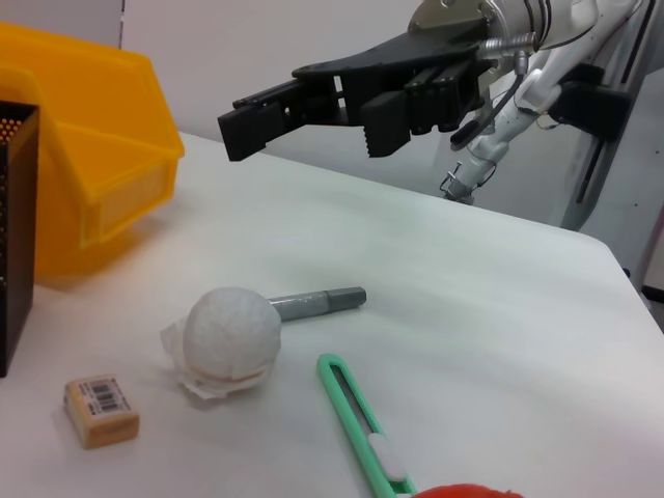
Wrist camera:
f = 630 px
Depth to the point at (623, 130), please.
1799 mm.
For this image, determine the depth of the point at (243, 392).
317 mm.
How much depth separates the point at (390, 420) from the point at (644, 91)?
1516 mm.
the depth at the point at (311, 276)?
464 mm.
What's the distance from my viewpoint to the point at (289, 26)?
735 mm.
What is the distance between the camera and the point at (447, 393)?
356 mm.
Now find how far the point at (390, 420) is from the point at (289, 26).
545 mm.
